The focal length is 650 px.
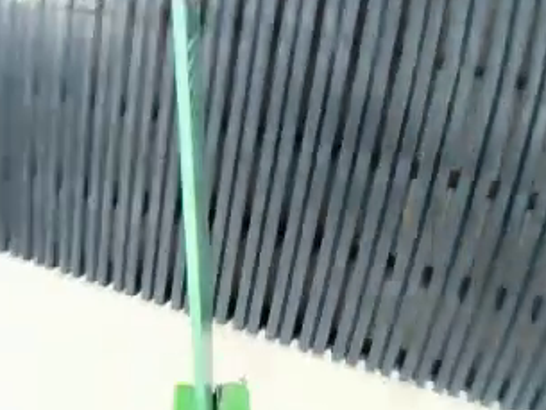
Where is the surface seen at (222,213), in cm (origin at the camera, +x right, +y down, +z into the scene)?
(-2.1, 0.4, 26.7)

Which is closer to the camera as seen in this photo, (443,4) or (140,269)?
(443,4)

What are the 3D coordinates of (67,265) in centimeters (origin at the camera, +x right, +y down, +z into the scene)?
(-9.9, 2.9, 30.0)

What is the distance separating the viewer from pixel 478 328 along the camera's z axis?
0.816 feet

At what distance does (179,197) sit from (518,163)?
5.42 inches

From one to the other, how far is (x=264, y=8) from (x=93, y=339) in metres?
0.194

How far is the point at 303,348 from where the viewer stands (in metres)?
0.275

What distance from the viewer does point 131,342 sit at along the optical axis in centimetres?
32.3

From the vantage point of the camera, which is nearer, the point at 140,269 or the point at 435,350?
the point at 435,350

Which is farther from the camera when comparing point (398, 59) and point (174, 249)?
point (174, 249)

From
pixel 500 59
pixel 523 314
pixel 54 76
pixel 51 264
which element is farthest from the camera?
pixel 51 264

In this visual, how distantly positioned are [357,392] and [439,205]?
4.12 inches

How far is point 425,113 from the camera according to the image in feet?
0.772

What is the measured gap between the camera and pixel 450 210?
0.792 feet

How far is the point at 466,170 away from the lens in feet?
0.768

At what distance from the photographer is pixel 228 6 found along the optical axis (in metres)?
0.242

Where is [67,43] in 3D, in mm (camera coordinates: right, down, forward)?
(-88, -71, 267)

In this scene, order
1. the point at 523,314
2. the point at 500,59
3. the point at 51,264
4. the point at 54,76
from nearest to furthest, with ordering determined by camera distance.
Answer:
the point at 500,59 < the point at 523,314 < the point at 54,76 < the point at 51,264

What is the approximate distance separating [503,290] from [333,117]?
0.311ft

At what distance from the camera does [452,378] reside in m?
0.260

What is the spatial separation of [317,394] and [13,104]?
19.8 centimetres

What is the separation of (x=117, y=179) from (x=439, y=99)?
140mm

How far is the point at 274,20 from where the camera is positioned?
24.0cm
